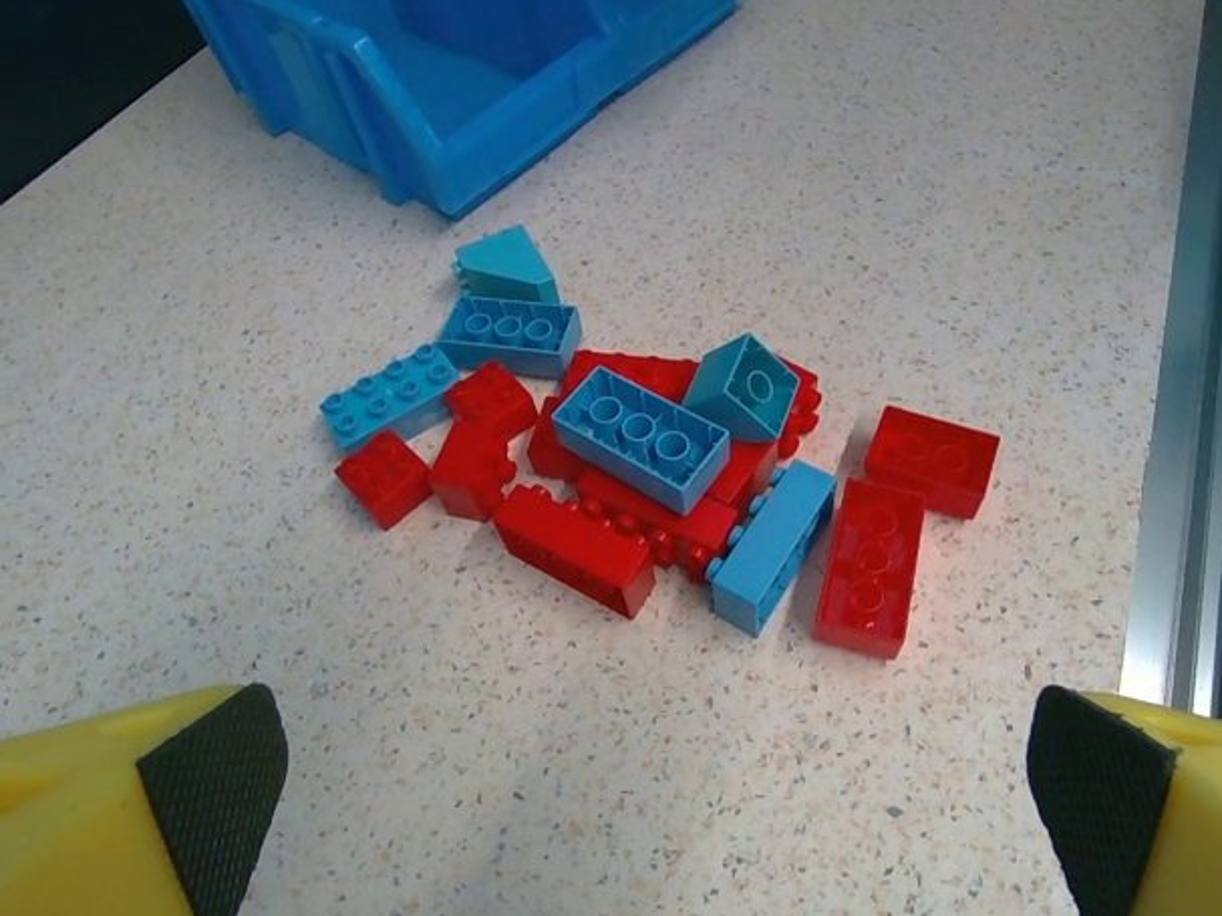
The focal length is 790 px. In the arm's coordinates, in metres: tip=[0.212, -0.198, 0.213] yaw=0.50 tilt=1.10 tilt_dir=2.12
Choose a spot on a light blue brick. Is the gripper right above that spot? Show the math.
Light blue brick: at (399, 399)
Where the gripper would land: (713, 909)
Offset right in the image ≈ -0.139 m
Offset up in the image ≈ 0.205 m
Image right, in the arm's axes = (cos(yaw), sin(yaw)) = (cos(0.50), sin(0.50)) = (0.878, 0.479)
Image up, in the arm's axes = (-sin(yaw), cos(yaw)) = (-0.479, 0.878)
Move = offset right · image right + offset up · image up = -0.139 · (0.878, 0.479) + 0.205 · (-0.479, 0.878) = (-0.220, 0.113) m
New position = tip + move = (0.212, -0.198) + (-0.220, 0.113) = (-0.008, -0.085) m
Distance to move = √((-0.220)² + 0.113²) = 0.247 m
Lined up (within 0.02 m)? 0.247 ≥ 0.02, so no
